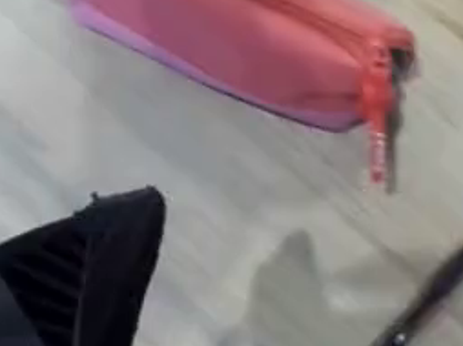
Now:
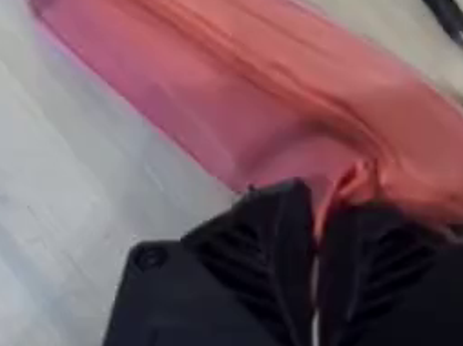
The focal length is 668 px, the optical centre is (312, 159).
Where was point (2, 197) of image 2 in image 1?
[45, 145]
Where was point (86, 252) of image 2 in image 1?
[117, 173]
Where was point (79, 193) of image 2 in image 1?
[107, 130]
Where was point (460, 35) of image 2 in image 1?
out of view
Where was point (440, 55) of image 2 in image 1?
out of view
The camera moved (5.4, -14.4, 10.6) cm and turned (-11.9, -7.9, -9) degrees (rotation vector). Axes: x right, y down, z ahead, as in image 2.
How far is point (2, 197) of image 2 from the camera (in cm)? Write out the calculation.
In image 1: (45, 145)
Lens distortion: small
Corrected for the turn = (45, 145) rotated by (11.9, 7.9, 9) degrees = (156, -27)
Disparity in y = -27 - 197 = -224 px
Pixels from centre = -27 - 159 = -186 px
Depth = (focal length * move down - pixels from centre * move ahead) / disparity = (668 * (-14.4) - (-186) * 10.6) / (-224) = (-9619.2 - (-1971.6)) / (-224) = -7647.6 / (-224) = 34.1 cm
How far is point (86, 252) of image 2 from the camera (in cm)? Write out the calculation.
In image 1: (117, 173)
Lens distortion: small
Corrected for the turn = (117, 173) rotated by (11.9, 7.9, 9) degrees = (222, 11)
Disparity in y = 11 - 252 = -241 px
Pixels from centre = 11 - 159 = -148 px
Depth = (focal length * move down - pixels from centre * move ahead) / disparity = (668 * (-14.4) - (-148) * 10.6) / (-241) = (-9619.2 - (-1568.8)) / (-241) = -8050.4 / (-241) = 33.4 cm
